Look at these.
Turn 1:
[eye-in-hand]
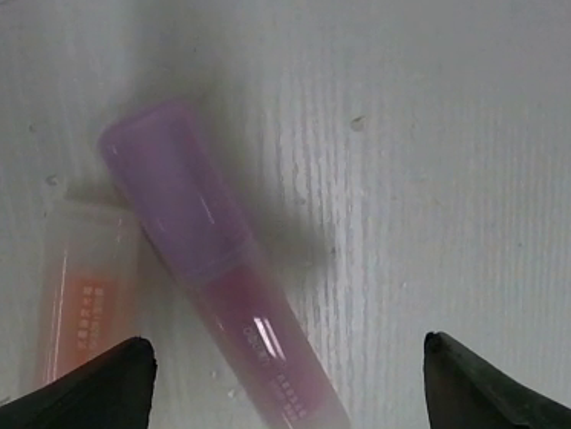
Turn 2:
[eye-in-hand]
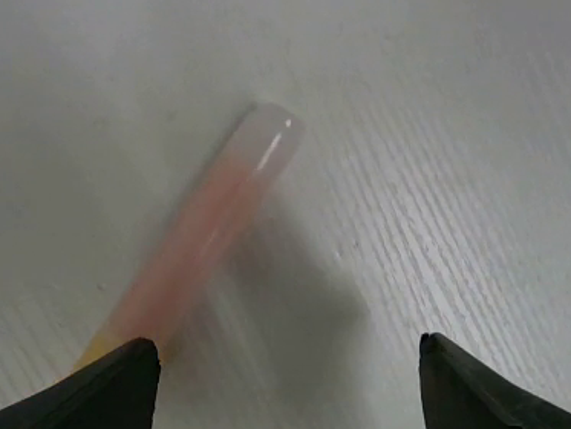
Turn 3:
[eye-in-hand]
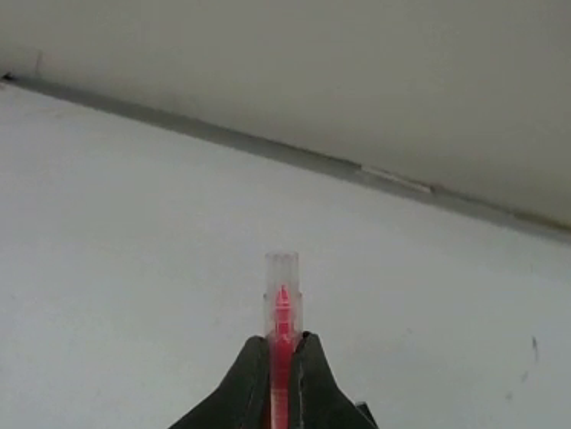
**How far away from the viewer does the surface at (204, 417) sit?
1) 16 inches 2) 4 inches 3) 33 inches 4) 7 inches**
2) 4 inches

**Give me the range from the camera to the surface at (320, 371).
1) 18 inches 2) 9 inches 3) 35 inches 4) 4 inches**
4) 4 inches

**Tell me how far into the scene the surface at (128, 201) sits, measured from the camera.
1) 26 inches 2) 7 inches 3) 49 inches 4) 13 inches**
1) 26 inches

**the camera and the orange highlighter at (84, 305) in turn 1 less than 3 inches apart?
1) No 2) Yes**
1) No

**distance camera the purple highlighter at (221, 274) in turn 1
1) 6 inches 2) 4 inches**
1) 6 inches

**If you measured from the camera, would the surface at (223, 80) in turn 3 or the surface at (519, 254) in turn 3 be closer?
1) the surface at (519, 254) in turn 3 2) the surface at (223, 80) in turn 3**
1) the surface at (519, 254) in turn 3

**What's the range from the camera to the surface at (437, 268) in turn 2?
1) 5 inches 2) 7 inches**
2) 7 inches

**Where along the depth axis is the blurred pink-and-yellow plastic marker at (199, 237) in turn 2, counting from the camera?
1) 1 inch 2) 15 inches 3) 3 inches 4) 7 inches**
4) 7 inches

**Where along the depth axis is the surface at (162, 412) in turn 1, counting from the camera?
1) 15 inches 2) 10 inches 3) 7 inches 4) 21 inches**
3) 7 inches

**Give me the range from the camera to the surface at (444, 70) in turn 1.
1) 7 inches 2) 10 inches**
1) 7 inches

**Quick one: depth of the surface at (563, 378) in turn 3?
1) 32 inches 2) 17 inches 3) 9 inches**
2) 17 inches

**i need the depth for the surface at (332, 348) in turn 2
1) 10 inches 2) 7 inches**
2) 7 inches

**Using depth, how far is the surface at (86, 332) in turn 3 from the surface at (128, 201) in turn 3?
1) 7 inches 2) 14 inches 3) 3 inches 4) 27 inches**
1) 7 inches

